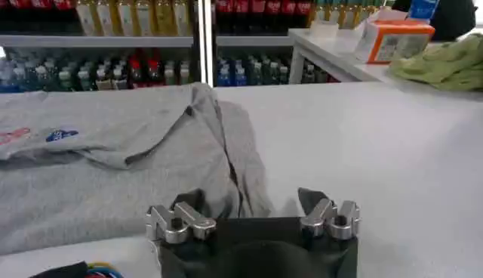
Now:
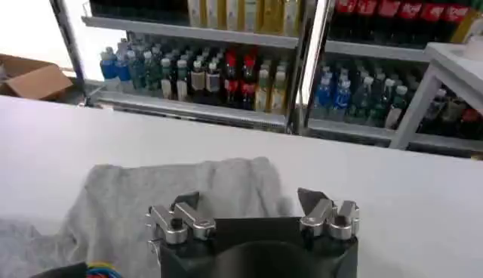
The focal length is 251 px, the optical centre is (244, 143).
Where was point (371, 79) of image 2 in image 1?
[260, 64]
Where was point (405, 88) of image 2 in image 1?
[286, 68]
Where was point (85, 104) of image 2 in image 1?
out of view
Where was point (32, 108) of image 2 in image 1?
out of view
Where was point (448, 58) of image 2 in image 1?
[303, 38]
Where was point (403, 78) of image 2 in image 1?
[284, 61]
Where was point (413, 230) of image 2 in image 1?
[268, 119]
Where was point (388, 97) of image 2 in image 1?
[276, 77]
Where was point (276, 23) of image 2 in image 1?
[170, 26]
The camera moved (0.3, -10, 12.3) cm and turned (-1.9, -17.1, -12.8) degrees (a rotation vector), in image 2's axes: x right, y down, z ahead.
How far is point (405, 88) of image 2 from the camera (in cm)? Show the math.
Same point in image 1: (286, 68)
Lens distortion: small
Corrected for the turn = (286, 68) rotated by (1.9, 17.1, 12.8) degrees = (390, 71)
Disparity in y = 71 - 88 = -17 px
Pixels from centre = 71 - 143 = -72 px
Depth = (focal length · move down - pixels from centre · move ahead) / disparity = (251 · (-10) - (-72) · 12.3) / (-17) = (-2510 - (-885.6)) / (-17) = -1624.4 / (-17) = 95.6 cm
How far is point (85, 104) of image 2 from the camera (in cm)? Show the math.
Same point in image 1: out of view, so can't triangulate
Depth ≈ 115.9 cm
